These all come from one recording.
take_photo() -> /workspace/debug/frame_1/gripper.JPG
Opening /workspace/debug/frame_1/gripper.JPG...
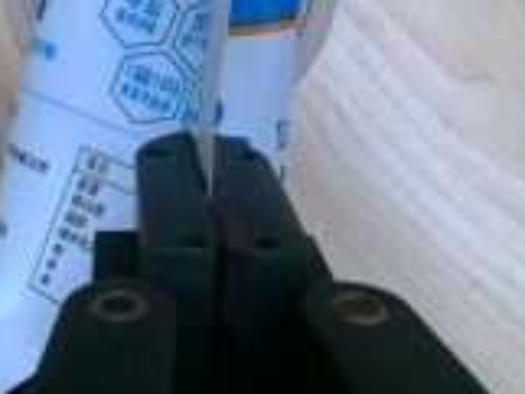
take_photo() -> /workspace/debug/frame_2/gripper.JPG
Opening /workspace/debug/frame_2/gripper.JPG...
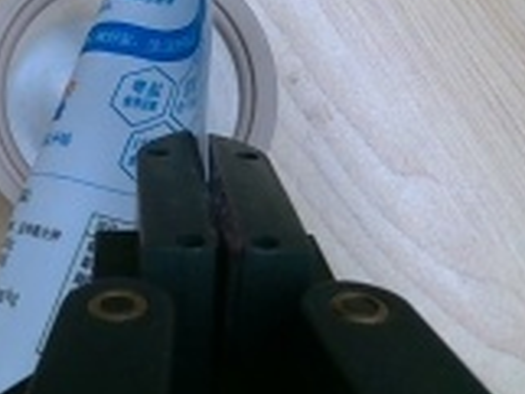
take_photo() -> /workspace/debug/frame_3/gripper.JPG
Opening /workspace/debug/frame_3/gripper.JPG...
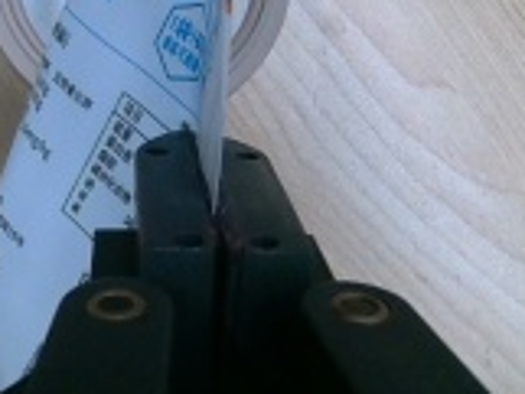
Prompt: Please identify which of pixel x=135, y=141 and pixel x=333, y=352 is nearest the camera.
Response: Pixel x=333, y=352

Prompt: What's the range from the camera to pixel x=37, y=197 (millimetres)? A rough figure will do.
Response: 155 millimeters

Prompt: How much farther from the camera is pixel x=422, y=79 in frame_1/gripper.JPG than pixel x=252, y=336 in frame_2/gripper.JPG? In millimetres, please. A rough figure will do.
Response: 190 millimeters

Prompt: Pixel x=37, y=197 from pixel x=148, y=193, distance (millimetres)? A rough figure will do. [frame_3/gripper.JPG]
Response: 72 millimeters

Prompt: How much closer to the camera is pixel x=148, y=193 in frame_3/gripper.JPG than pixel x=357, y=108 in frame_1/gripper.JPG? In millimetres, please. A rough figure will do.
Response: 177 millimeters

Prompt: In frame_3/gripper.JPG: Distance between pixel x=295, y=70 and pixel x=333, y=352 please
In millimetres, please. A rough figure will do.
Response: 220 millimeters

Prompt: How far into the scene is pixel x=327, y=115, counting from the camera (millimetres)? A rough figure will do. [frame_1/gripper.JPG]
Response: 267 millimeters

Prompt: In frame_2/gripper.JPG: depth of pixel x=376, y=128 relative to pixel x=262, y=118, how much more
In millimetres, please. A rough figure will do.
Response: 106 millimeters

